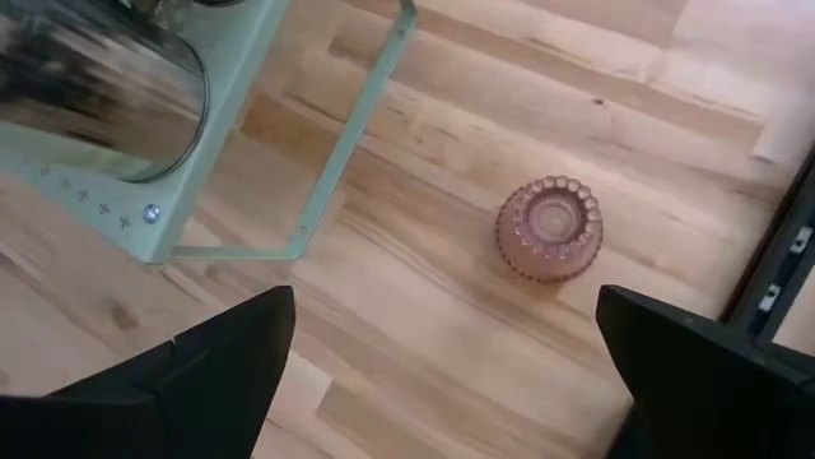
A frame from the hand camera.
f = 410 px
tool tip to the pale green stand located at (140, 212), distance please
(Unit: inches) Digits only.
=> 7.0
